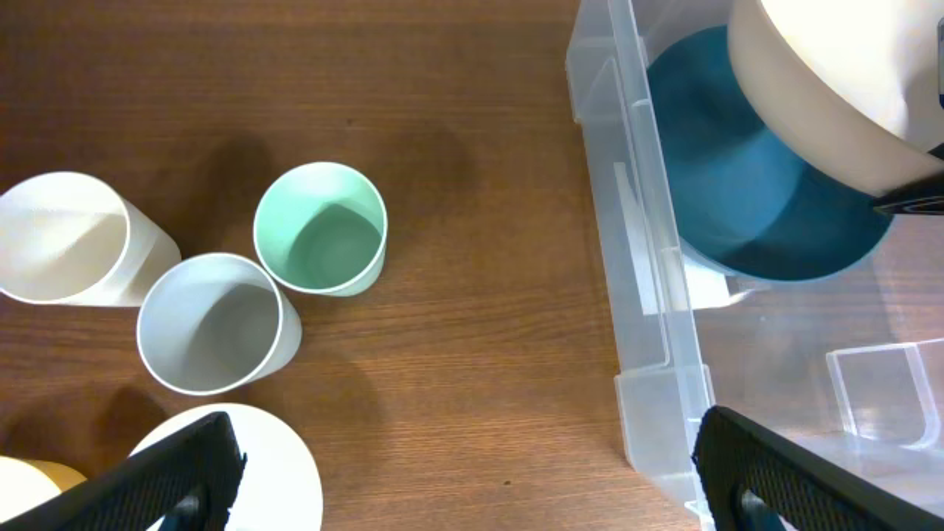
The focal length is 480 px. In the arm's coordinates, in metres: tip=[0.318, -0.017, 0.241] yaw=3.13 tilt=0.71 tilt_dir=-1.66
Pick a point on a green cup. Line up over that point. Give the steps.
Green cup: at (319, 227)
Spot straight below the gripper: (446, 402)
Error right in the picture ≈ -0.095 m
Error up in the picture ≈ 0.122 m
Picture right, in the arm's axes = (cos(yaw), sin(yaw)) = (cos(3.13), sin(3.13)) = (-1.000, 0.012)
Picture up, in the arm's axes = (-sin(yaw), cos(yaw)) = (-0.012, -1.000)
Move = error right × picture right + error up × picture up = -0.095 × (-1.000, 0.012) + 0.122 × (-0.012, -1.000) = (0.094, -0.123) m
New position = tip + move = (0.318, -0.017) + (0.094, -0.123) = (0.412, -0.140) m
Distance to move = √(0.094² + (-0.123)²) = 0.155 m
Already lined up (within 0.02 m)? 0.155 ≥ 0.02, so no
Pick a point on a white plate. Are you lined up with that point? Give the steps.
White plate: at (280, 502)
Spot straight below the gripper: (446, 402)
Error right in the picture ≈ -0.104 m
Error up in the picture ≈ -0.062 m
Picture right, in the arm's axes = (cos(yaw), sin(yaw)) = (cos(3.13), sin(3.13)) = (-1.000, 0.012)
Picture up, in the arm's axes = (-sin(yaw), cos(yaw)) = (-0.012, -1.000)
Move = error right × picture right + error up × picture up = -0.104 × (-1.000, 0.012) + (-0.062) × (-0.012, -1.000) = (0.105, 0.061) m
New position = tip + move = (0.318, -0.017) + (0.105, 0.061) = (0.423, 0.044) m
Distance to move = √(0.105² + 0.061²) = 0.121 m
Lined up (within 0.02 m)? 0.121 ≥ 0.02, so no
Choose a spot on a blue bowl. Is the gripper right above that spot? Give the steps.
Blue bowl: at (772, 219)
Spot straight below the gripper: (446, 402)
Error right in the picture ≈ 0.260 m
Error up in the picture ≈ 0.145 m
Picture right, in the arm's axes = (cos(yaw), sin(yaw)) = (cos(3.13), sin(3.13)) = (-1.000, 0.012)
Picture up, in the arm's axes = (-sin(yaw), cos(yaw)) = (-0.012, -1.000)
Move = error right × picture right + error up × picture up = 0.260 × (-1.000, 0.012) + 0.145 × (-0.012, -1.000) = (-0.262, -0.142) m
New position = tip + move = (0.318, -0.017) + (-0.262, -0.142) = (0.056, -0.159) m
Distance to move = √((-0.262)² + (-0.142)²) = 0.298 m
Lined up (within 0.02 m)? 0.298 ≥ 0.02, so no
